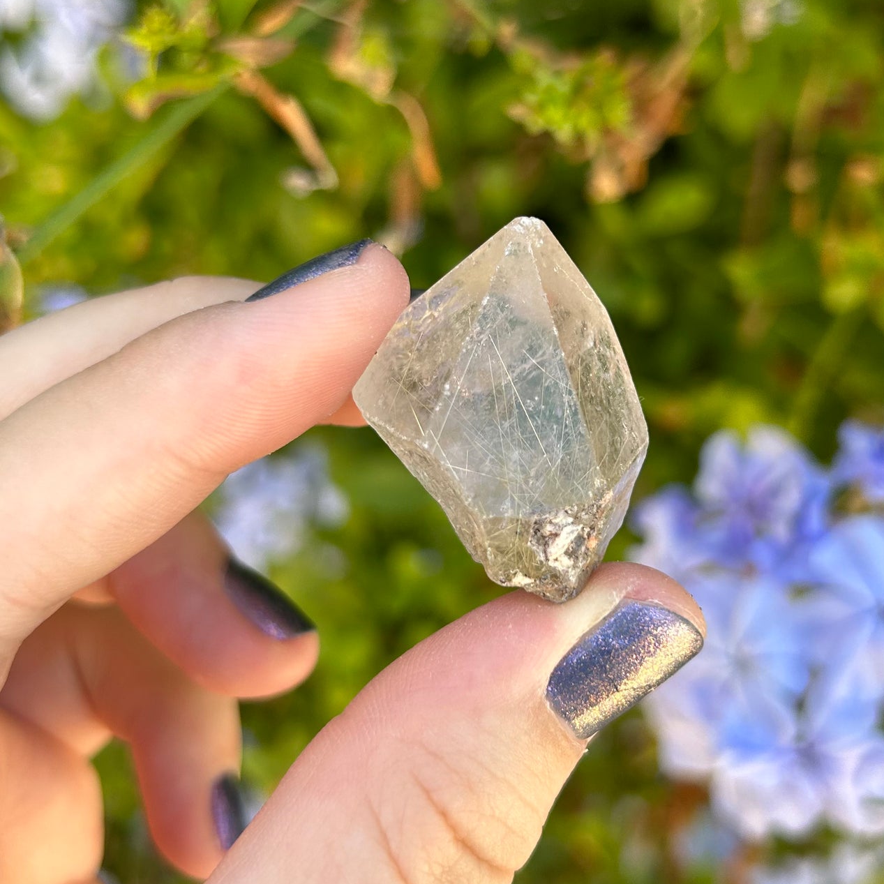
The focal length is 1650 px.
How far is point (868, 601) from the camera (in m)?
0.20
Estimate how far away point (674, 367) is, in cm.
27.6
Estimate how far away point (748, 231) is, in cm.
26.4
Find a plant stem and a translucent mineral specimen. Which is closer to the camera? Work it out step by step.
Plant stem: at (120, 169), depth ≈ 20.6 cm
Translucent mineral specimen: at (515, 409), depth ≈ 17.3 cm
Compare the depths: 17.3 < 20.6
Closer to the camera: translucent mineral specimen
